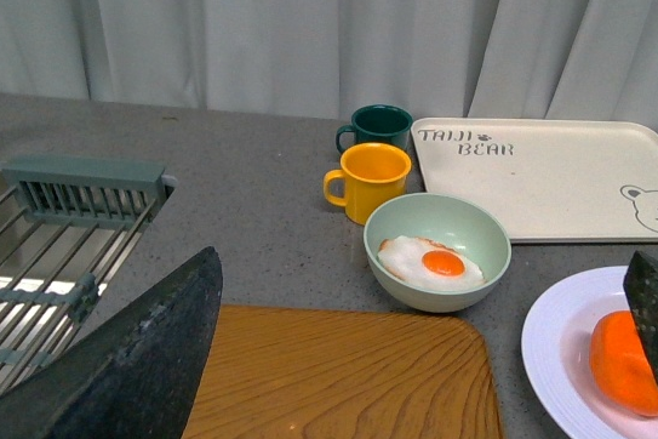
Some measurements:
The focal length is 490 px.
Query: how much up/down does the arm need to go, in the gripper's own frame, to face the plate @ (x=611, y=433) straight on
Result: 25.5 cm down
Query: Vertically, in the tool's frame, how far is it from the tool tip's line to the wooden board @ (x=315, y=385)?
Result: 25.5 cm down
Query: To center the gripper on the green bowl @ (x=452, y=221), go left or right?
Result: Right
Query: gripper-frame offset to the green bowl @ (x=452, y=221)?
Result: 7.1 cm right; 22.5 cm down; 33.5 cm forward
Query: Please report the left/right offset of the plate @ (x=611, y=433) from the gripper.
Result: 15.5 cm right
